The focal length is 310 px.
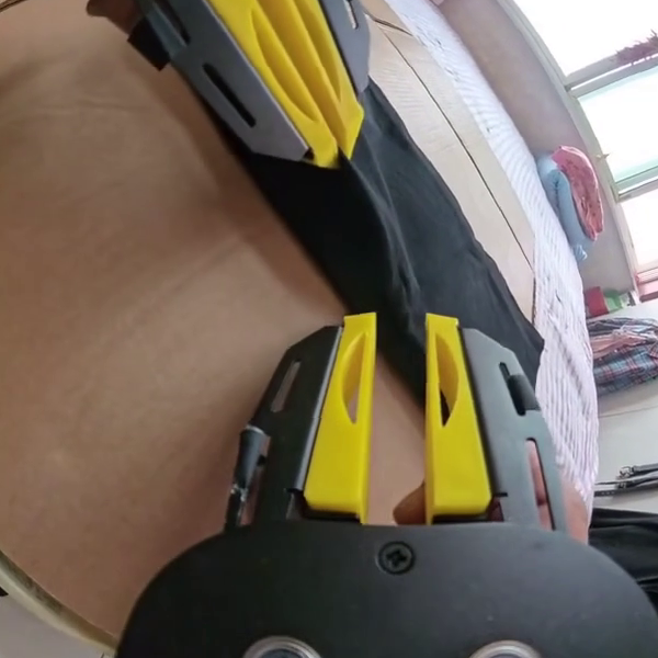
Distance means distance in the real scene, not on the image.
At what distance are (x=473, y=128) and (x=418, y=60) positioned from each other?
0.874ft

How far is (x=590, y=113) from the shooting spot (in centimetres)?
172.7

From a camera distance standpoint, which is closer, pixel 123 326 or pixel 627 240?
pixel 123 326

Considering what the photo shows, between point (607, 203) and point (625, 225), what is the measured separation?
1.488ft

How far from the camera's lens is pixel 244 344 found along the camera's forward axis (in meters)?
0.186

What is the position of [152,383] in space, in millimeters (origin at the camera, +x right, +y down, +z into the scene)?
(-94, 28, 150)

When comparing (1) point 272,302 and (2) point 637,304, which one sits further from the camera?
(2) point 637,304

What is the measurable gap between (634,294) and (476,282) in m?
3.482

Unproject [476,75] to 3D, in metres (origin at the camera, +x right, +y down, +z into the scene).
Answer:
(0.900, -1.727, 1.477)

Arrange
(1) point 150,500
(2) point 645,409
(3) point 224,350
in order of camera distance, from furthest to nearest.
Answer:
(2) point 645,409, (3) point 224,350, (1) point 150,500

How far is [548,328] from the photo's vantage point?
73.9cm

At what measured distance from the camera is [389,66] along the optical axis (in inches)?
18.59

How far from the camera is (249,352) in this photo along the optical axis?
0.187 meters

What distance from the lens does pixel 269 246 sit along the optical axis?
21.2 centimetres

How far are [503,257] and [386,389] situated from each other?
0.499 metres

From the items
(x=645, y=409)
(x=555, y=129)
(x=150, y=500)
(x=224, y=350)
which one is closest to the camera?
(x=150, y=500)

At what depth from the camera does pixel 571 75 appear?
5.193 feet

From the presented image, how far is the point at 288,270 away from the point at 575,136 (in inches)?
122.61

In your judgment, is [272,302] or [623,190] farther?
[623,190]

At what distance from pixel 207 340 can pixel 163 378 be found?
33 mm

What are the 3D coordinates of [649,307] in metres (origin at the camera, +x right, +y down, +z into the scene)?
(3.044, -0.191, 1.879)

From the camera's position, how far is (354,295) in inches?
9.40

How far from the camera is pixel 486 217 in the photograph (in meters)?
0.557
